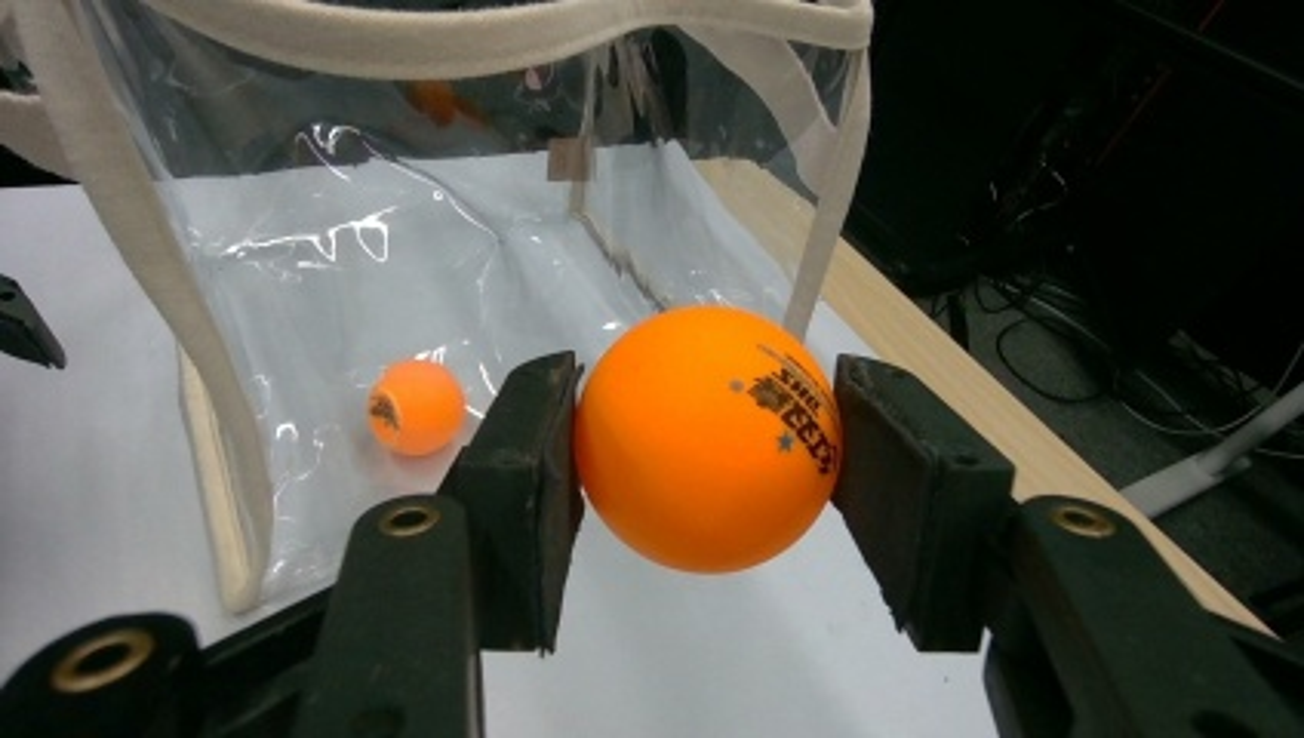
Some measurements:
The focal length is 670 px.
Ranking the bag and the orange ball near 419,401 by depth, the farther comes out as the bag.
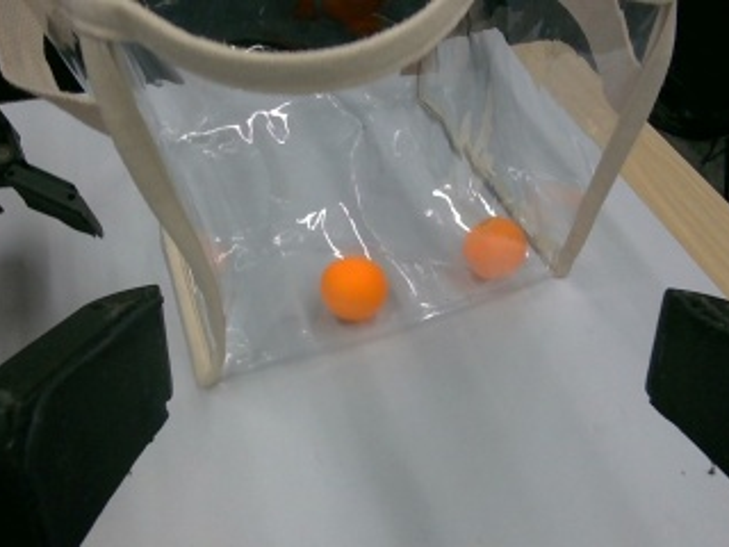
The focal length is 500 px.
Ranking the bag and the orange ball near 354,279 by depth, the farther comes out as the bag.
